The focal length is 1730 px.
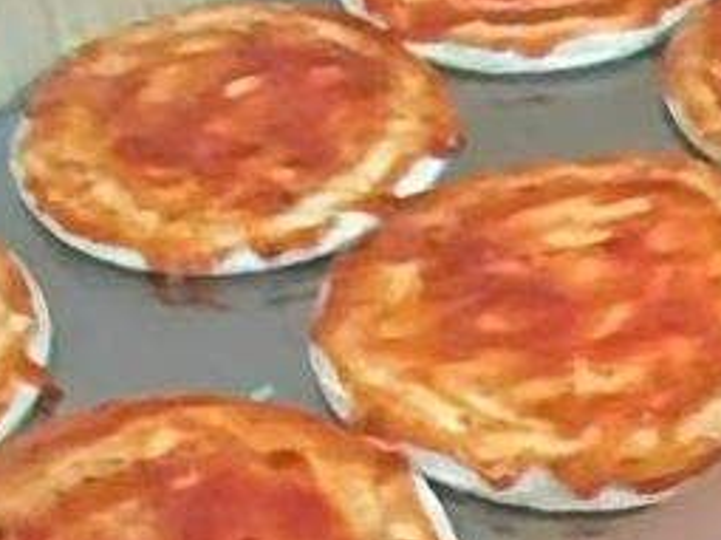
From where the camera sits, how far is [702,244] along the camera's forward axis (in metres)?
0.68

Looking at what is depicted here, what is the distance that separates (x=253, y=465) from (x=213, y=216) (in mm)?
164

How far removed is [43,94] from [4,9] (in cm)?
5.8

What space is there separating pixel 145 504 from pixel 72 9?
1.211ft

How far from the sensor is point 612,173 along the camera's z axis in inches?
28.96

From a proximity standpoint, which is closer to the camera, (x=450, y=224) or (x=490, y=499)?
(x=490, y=499)

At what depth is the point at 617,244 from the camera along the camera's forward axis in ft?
2.28

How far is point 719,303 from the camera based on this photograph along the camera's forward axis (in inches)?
25.72

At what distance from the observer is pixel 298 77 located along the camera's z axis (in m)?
0.84

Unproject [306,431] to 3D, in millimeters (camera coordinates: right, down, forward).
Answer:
(-20, 59, 635)

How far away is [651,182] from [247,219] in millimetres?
172

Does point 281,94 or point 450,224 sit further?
point 281,94

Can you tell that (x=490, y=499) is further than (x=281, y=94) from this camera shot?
No

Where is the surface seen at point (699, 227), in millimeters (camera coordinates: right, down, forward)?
(135, -17, 690)

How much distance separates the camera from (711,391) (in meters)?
0.62

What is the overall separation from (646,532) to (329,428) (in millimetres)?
279

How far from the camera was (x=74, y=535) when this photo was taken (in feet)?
1.93

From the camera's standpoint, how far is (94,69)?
0.86 meters

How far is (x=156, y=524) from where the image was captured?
592 millimetres

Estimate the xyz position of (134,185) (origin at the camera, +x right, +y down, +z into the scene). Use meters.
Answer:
(-0.101, -0.038, 0.771)

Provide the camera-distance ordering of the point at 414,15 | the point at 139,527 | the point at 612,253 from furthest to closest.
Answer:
1. the point at 414,15
2. the point at 612,253
3. the point at 139,527

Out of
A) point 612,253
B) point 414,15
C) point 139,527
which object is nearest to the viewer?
point 139,527

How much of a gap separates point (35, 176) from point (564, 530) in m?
0.32
